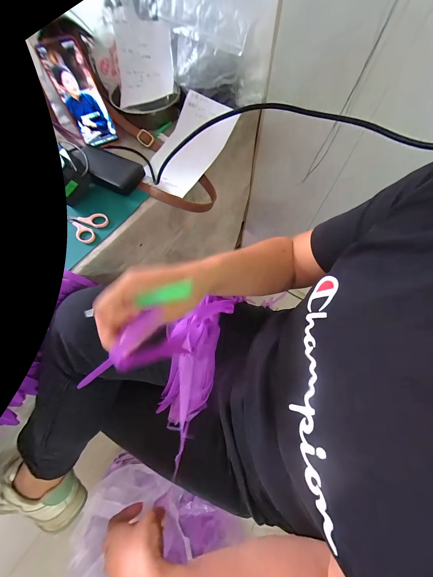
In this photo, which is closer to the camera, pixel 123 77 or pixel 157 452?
pixel 157 452

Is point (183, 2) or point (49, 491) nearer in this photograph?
point (183, 2)

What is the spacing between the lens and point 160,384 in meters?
0.39

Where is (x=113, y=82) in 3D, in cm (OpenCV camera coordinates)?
(-26.2, -52.7, 54.7)

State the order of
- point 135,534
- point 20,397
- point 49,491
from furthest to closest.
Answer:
point 49,491
point 20,397
point 135,534

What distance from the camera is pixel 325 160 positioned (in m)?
0.58

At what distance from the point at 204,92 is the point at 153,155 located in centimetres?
17.4

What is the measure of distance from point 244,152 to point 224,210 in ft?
0.57

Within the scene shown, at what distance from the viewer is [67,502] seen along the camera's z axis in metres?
0.45

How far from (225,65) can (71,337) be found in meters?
0.58

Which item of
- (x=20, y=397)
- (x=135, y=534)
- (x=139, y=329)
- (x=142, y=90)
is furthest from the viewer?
(x=142, y=90)

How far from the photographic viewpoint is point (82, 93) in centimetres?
43.1

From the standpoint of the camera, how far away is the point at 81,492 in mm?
482

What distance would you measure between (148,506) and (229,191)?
0.96m

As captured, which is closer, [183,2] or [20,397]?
[20,397]

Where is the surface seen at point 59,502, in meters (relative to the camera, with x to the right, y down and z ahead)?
(-0.325, 0.443, 0.444)

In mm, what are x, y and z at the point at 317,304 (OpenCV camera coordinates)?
(115, 18, 243)

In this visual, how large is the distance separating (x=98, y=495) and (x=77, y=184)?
34.13 inches

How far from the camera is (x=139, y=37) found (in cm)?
48.9

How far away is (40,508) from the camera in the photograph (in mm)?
432

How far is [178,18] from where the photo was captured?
41.9 centimetres

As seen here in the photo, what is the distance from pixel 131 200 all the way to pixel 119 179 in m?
0.05

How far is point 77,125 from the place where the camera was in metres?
0.45
